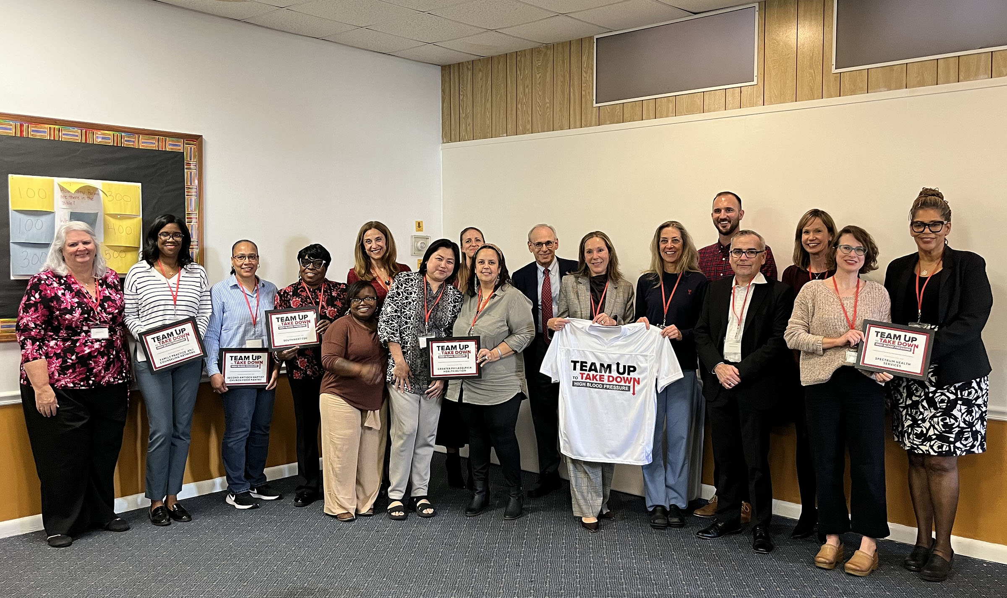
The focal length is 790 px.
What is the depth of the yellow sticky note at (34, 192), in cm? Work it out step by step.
Edge pixels: (9, 192), (54, 192)
True span ≈ 24.7 cm
Span in pixels = 54 - 9 = 45 px
Depth = focal length × true span / span in pixels = 790 × 24.7 / 45 = 433.6 cm
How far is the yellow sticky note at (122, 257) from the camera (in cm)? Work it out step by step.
Edge pixels: (103, 255), (138, 255)
True span ≈ 20.7 cm
Span in pixels = 138 - 103 = 35 px
Depth = focal length × true span / span in pixels = 790 × 20.7 / 35 = 467.2 cm
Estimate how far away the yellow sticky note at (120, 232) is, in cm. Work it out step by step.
Edge pixels: (103, 230), (141, 230)
True span ≈ 22.3 cm
Span in pixels = 141 - 103 = 38 px
Depth = focal length × true span / span in pixels = 790 × 22.3 / 38 = 463.6 cm
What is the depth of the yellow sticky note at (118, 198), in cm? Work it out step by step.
Edge pixels: (102, 198), (141, 198)
True span ≈ 22.4 cm
Span in pixels = 141 - 102 = 39 px
Depth = focal length × true span / span in pixels = 790 × 22.4 / 39 = 453.7 cm
